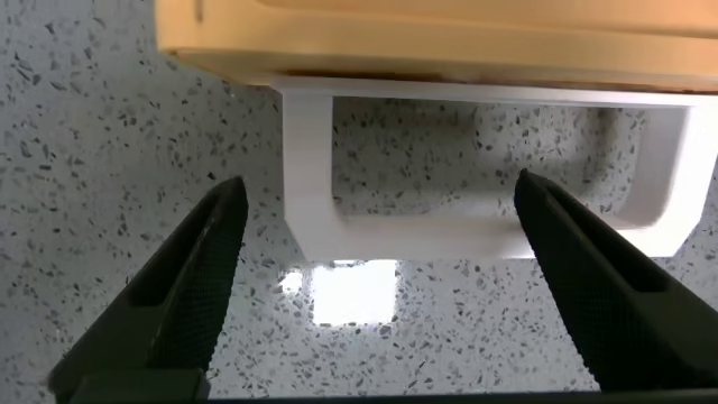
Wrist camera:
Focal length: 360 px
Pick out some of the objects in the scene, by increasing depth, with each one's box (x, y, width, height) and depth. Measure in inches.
orange plastic container: [156, 0, 562, 92]; 3.0 in
white plastic frame: [273, 77, 445, 182]; 4.8 in

